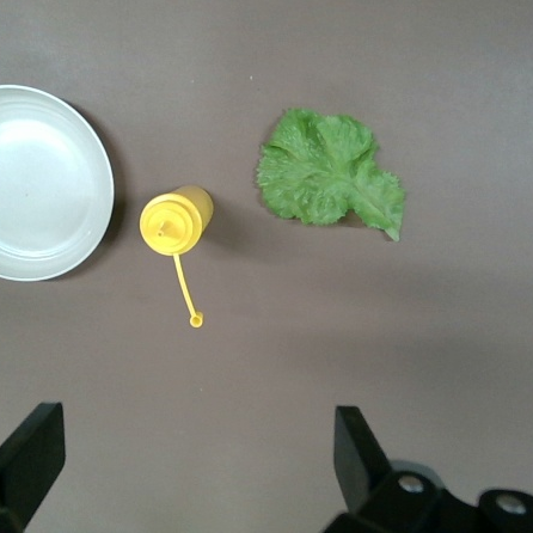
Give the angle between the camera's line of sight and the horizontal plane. 76 degrees
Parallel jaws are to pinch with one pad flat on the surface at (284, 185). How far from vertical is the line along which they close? 10 degrees
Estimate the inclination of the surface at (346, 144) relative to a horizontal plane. 18 degrees
